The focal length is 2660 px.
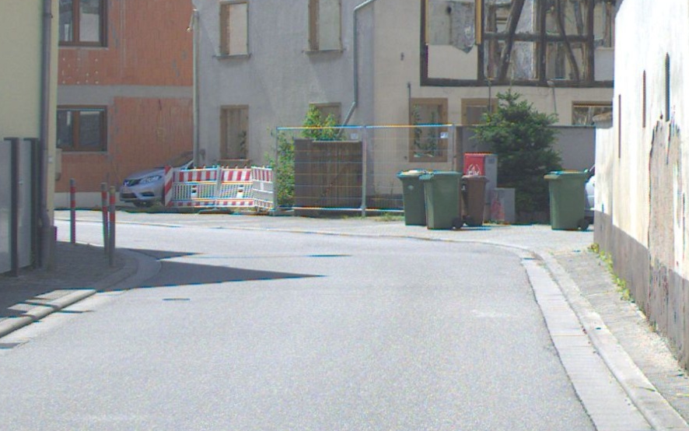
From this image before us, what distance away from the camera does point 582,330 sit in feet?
73.8

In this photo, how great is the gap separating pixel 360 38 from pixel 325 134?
5.28 m

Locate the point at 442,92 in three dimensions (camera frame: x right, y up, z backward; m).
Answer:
(2.23, 2.80, -60.71)

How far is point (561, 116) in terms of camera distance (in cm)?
5349

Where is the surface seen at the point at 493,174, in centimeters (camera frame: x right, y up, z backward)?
(288, 78, -5140)

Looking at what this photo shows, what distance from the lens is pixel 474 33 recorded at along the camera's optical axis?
65.7 metres

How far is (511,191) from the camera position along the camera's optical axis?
52.8m

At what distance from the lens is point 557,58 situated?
62742 mm

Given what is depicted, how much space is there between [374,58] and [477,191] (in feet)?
37.0

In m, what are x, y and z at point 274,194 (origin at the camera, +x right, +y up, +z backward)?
(-1.64, 0.50, -62.92)

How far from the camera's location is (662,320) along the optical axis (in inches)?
892

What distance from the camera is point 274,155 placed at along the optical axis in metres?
64.6

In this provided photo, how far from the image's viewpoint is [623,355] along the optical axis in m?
19.8

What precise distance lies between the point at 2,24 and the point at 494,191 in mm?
20299

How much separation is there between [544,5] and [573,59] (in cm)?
844

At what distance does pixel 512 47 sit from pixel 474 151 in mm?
4205

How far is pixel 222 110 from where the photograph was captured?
2625 inches
